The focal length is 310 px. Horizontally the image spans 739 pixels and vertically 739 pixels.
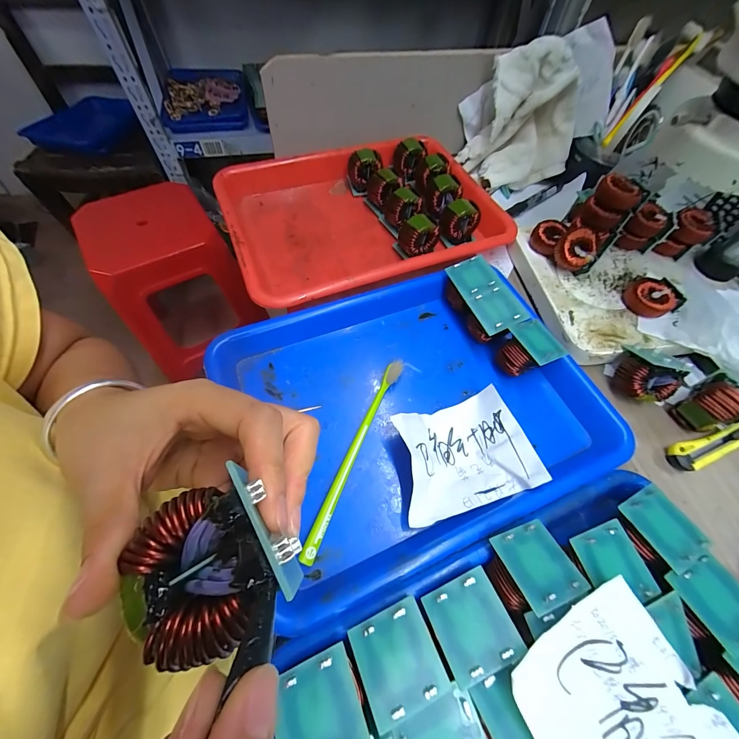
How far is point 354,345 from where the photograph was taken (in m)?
0.344

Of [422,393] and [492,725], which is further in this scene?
[422,393]

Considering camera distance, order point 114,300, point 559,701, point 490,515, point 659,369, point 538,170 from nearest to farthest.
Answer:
point 559,701 → point 490,515 → point 659,369 → point 538,170 → point 114,300

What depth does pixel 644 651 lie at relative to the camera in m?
0.179

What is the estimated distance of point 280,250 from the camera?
40.4 centimetres

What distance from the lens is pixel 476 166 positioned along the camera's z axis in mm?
501

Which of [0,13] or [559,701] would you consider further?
[0,13]

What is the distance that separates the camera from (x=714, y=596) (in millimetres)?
205

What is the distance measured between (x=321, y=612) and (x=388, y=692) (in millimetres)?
57

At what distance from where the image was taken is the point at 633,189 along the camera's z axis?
357 millimetres

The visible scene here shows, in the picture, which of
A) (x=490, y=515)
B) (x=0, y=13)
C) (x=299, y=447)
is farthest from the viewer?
(x=0, y=13)

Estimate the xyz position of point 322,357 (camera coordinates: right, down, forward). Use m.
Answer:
(-0.050, -0.013, 0.332)

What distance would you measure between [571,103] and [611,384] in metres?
0.411

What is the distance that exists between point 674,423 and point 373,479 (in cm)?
31.3

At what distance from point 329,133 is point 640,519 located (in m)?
0.629

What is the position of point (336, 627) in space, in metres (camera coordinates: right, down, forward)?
(-0.021, 0.166, 0.202)

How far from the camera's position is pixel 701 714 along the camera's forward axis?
16.9cm

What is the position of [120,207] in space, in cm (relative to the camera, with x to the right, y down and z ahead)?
(-64.7, -42.1, 81.5)

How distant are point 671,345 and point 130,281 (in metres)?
0.989

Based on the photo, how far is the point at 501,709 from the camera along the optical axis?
0.562 ft

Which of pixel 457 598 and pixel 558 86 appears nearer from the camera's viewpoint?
pixel 457 598

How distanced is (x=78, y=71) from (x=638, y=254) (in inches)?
67.60

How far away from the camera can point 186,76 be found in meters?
1.105
